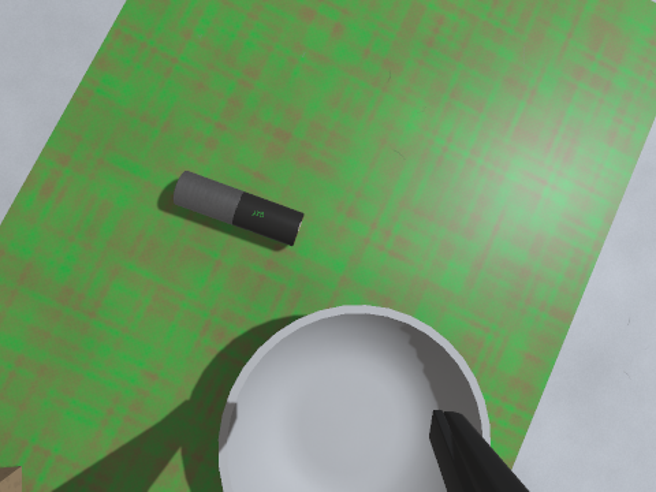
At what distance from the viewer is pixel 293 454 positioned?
6.43 inches

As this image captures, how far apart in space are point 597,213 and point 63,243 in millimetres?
230

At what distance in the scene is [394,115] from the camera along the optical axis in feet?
0.593

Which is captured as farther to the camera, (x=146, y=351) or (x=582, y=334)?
(x=582, y=334)

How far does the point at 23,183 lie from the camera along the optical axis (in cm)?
16.2

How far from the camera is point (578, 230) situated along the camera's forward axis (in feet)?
0.614

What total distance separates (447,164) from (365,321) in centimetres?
8.0

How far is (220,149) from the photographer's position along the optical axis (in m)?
0.171

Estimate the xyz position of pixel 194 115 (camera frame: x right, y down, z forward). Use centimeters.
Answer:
(-5.6, -5.5, 17.1)

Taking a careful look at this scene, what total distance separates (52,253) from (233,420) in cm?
9.8

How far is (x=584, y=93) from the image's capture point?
0.192 meters

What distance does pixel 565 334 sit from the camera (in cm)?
18.3

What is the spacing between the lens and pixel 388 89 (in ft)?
0.595

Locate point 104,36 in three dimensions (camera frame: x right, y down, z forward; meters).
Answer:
(-0.094, -0.088, 0.170)

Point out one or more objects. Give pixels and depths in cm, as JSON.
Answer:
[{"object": "bowl", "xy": [345, 406], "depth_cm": 16.7}, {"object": "battery", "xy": [238, 208], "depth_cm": 15.7}]

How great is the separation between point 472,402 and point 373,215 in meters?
0.082
